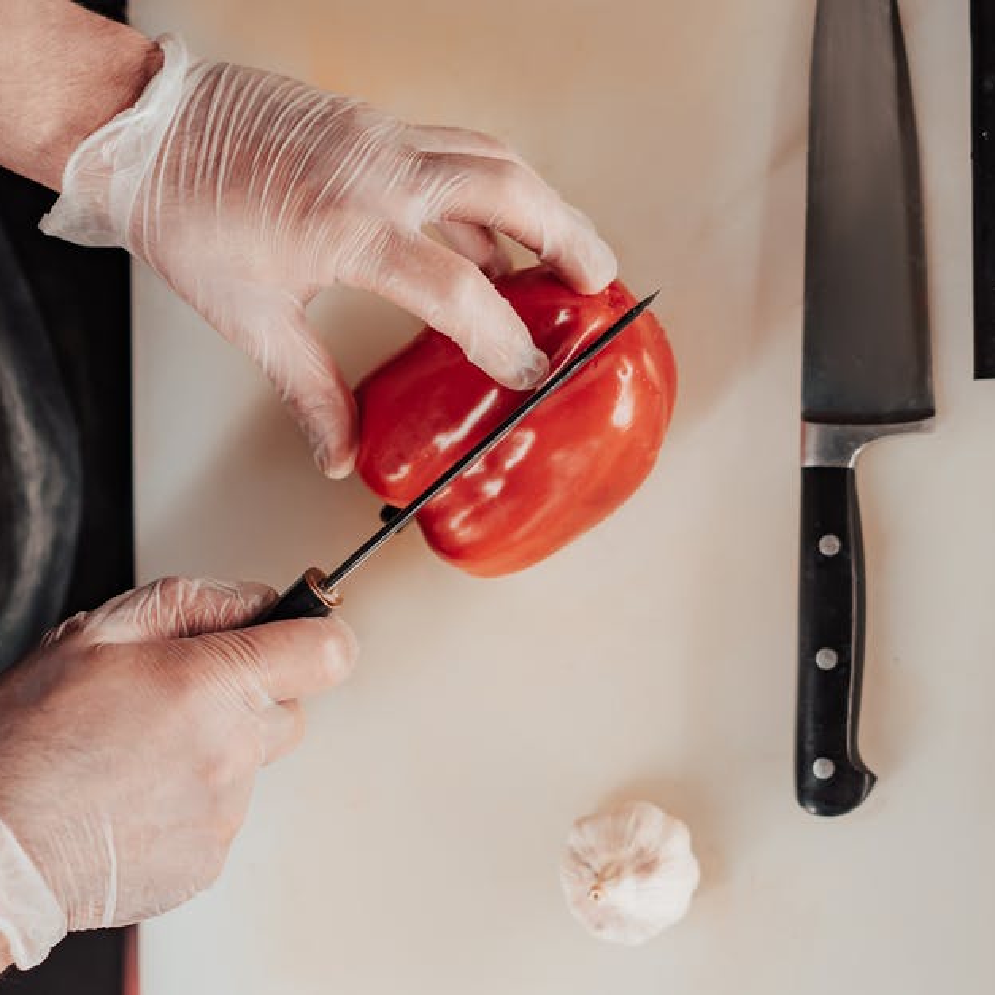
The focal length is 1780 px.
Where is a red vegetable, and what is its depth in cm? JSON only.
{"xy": [540, 451], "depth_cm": 57.0}
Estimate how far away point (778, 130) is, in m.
0.623
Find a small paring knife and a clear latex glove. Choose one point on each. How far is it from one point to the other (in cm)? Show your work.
Small paring knife: pixel (326, 584), depth ≈ 55.7 cm
Clear latex glove: pixel (316, 226), depth ≈ 55.4 cm
Difference in the image plane ≈ 11.2 cm
Depth difference = 55.7 − 55.4 = 0.3 cm
Distance = √(difference in the image plane² + depth difference²) = √(11.2² + 0.3²) = 11.2 cm
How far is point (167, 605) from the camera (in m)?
0.571
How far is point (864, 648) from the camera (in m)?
0.615
